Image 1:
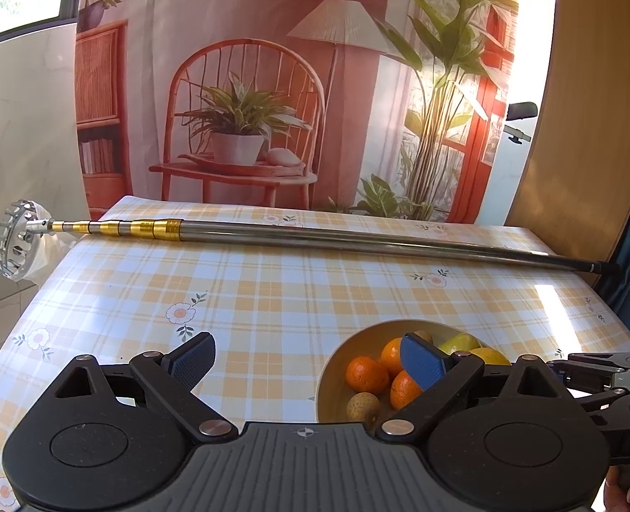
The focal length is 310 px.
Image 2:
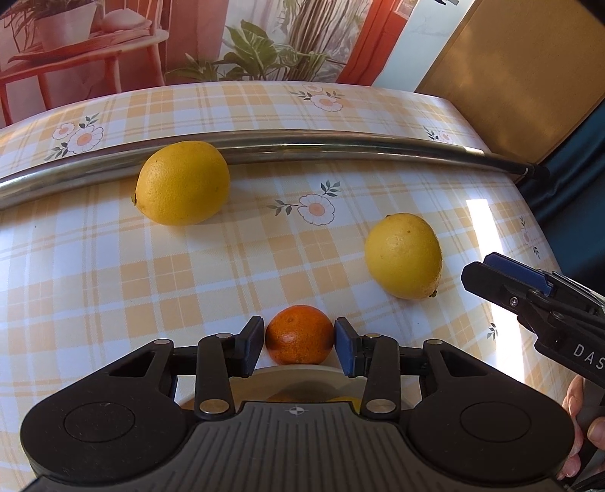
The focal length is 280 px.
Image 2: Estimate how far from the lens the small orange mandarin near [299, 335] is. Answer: about 136 millimetres
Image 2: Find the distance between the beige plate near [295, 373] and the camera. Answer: about 134 millimetres
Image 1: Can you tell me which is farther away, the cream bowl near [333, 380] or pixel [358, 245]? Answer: pixel [358, 245]
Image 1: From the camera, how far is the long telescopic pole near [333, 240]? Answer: about 417 millimetres
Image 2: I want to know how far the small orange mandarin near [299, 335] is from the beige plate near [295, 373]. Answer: about 20 millimetres
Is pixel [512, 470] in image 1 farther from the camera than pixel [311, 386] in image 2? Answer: no
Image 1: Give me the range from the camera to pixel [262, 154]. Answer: about 768 millimetres
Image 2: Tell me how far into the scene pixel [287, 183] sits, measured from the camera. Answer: about 226 millimetres
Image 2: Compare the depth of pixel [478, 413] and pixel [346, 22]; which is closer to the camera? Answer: pixel [478, 413]
